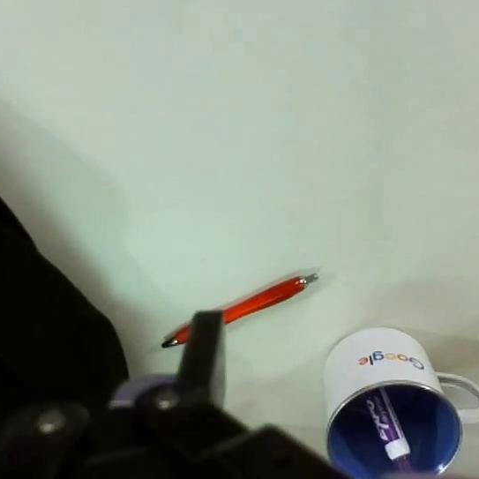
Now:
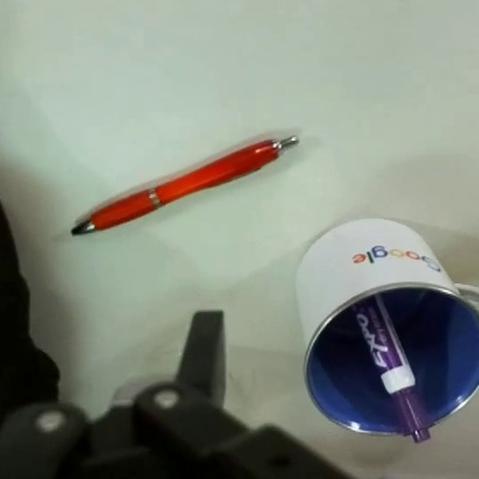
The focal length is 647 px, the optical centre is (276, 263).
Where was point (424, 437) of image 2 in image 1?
out of view
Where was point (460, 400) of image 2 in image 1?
[441, 466]
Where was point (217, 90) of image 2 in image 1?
[260, 245]
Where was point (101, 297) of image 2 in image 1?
hidden
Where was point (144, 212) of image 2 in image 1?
hidden
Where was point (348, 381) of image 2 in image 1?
[361, 450]
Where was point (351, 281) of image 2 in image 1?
[356, 379]
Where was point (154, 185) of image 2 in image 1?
[218, 310]
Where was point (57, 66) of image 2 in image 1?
[152, 236]
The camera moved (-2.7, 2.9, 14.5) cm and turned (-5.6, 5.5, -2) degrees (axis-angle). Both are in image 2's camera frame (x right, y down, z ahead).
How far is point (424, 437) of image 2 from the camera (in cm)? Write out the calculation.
In image 1: out of view, so can't triangulate
Depth ≈ 34.9 cm
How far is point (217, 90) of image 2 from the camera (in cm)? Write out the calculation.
In image 1: (260, 245)
Lens distortion: small
With the camera's turn undone = (260, 245) rotated by (5.6, -5.5, 2) degrees = (199, 179)
Parallax in y = 179 − 90 = 89 px
Pixels from centre = 179 − 263 = -84 px
Depth = (focal length × move down − pixels from centre × move ahead) ÷ parallax = (647 × 2.9 − (-84) × 14.5) ÷ 89 = (1876.3 − (-1218)) ÷ 89 = 3094.3 ÷ 89 = 34.8 cm
